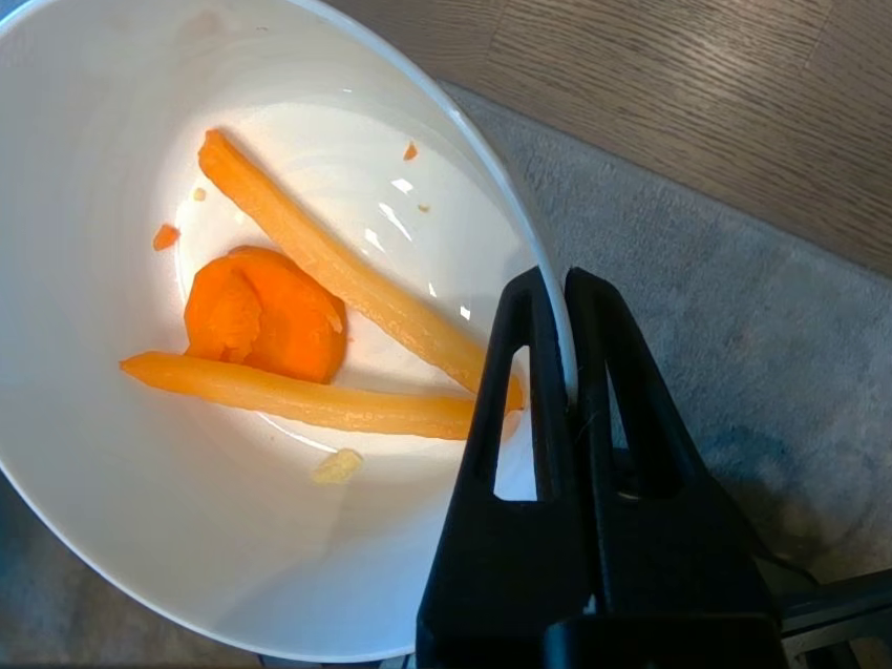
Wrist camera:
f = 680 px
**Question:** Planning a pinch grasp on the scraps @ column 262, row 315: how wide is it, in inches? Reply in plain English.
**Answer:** The estimated width of the scraps @ column 262, row 315 is 1.4 inches.

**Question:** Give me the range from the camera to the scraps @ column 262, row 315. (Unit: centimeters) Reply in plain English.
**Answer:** The camera is separated from the scraps @ column 262, row 315 by 14.6 centimeters.

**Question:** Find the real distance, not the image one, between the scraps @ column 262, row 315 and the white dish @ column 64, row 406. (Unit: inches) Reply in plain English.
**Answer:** A string stretched from the scraps @ column 262, row 315 to the white dish @ column 64, row 406 would measure 1.7 inches.

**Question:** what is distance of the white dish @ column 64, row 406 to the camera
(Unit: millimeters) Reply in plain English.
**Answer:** The estimated depth of the white dish @ column 64, row 406 from the camera is 138 millimeters.

